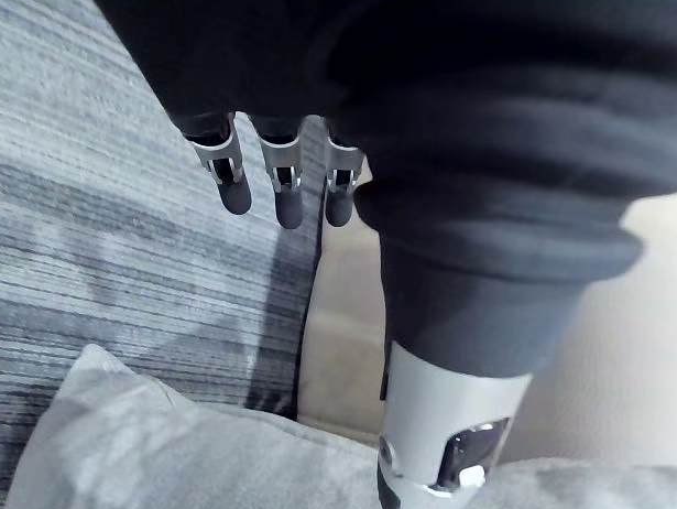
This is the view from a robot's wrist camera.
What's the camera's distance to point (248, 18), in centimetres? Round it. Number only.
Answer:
6
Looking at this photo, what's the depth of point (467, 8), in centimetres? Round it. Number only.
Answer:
4
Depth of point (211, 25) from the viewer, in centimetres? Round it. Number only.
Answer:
6
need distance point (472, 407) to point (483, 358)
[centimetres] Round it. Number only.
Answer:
1
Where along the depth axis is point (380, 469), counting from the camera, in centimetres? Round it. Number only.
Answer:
9
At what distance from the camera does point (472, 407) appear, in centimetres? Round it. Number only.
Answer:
6
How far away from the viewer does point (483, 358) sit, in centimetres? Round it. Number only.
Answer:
6
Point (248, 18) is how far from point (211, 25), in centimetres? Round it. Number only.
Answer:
1
